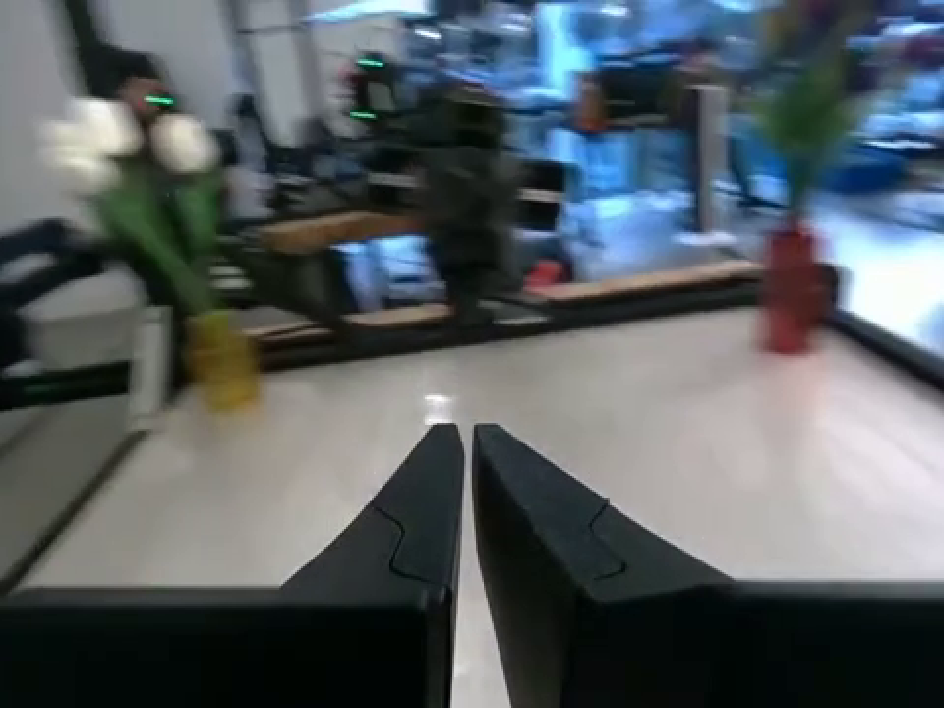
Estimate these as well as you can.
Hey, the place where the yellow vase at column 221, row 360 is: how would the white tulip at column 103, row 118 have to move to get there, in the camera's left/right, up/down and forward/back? 10.9cm right, 25.0cm down, 4.4cm forward
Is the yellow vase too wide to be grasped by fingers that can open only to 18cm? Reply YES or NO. NO
